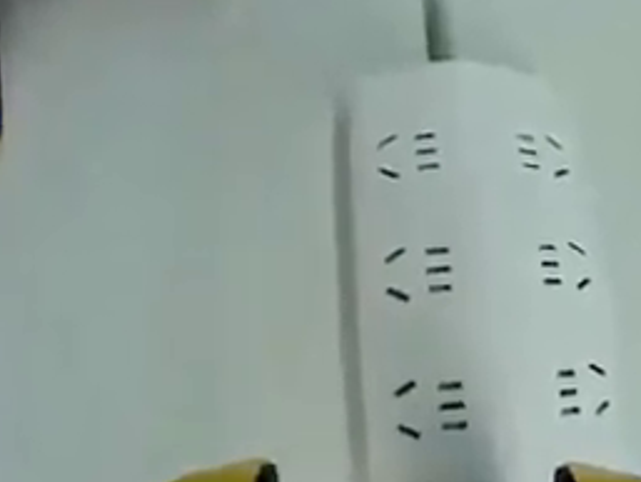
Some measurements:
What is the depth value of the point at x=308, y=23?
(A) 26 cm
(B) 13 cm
(A)

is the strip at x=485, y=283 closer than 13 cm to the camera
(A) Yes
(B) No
(B)

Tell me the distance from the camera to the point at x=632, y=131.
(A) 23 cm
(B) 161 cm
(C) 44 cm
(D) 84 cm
(A)

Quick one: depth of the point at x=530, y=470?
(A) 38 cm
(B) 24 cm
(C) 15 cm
(C)

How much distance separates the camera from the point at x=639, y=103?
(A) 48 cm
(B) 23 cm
(B)

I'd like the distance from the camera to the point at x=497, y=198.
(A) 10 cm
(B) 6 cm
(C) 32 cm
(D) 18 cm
(D)

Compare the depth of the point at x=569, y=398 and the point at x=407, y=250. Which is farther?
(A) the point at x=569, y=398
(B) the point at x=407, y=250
(B)

